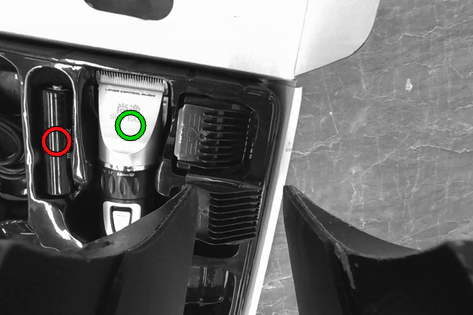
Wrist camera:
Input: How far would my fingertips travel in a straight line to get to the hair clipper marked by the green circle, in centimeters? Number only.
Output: 8.3
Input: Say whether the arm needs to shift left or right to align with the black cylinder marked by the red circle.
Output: left
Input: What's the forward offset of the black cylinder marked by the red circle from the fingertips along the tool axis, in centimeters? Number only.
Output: 3.3
